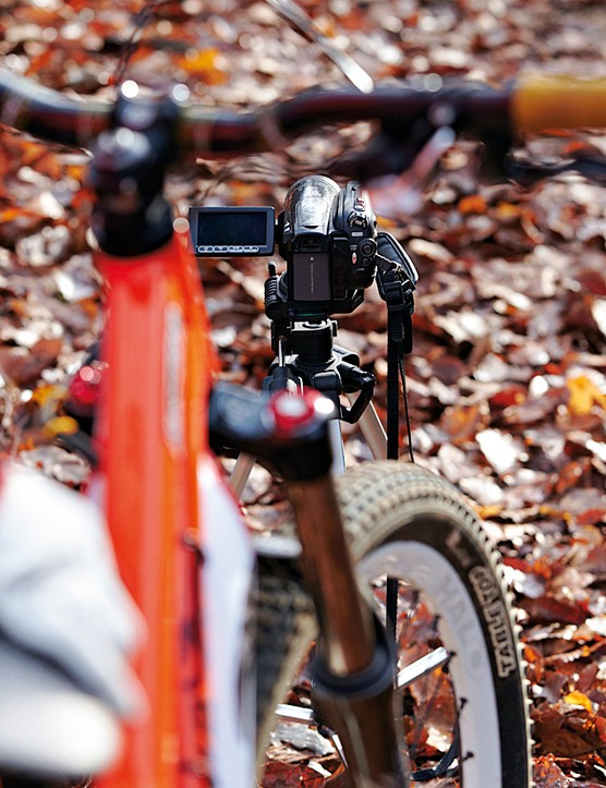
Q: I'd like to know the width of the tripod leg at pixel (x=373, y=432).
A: 0.02m
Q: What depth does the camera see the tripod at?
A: 1.41m
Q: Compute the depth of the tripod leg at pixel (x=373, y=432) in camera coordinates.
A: 1.55m
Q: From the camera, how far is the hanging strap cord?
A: 1.37m
